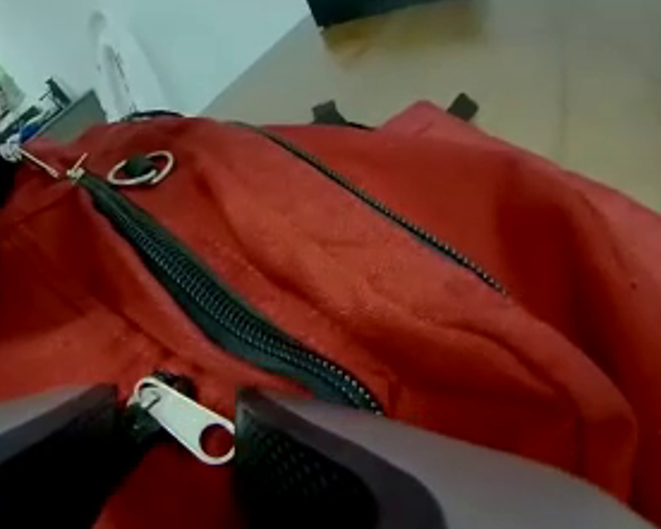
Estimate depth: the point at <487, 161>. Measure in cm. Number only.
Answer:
13.9
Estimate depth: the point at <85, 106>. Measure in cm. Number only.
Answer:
141.1
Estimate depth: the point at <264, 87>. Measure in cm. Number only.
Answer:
45.4
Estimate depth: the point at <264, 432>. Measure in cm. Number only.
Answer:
8.3
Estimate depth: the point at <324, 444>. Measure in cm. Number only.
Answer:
7.4
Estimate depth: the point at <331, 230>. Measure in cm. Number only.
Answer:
11.5
